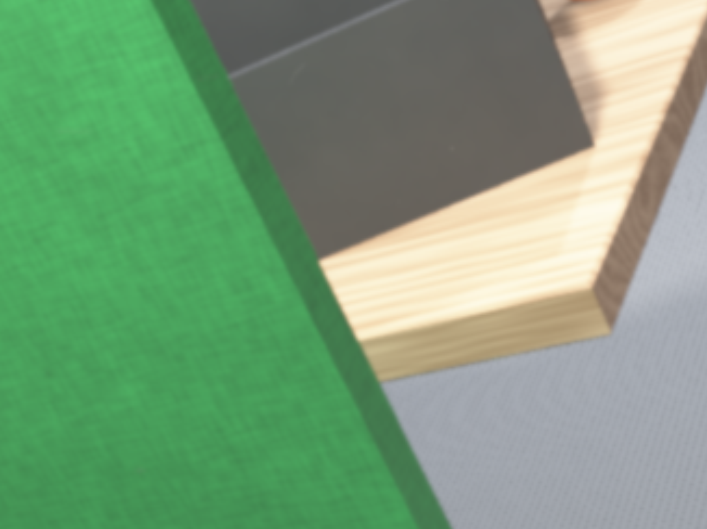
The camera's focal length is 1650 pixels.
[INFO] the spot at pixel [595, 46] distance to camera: 108.6 cm
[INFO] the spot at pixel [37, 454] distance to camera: 60.8 cm
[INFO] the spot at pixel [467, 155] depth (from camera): 93.2 cm
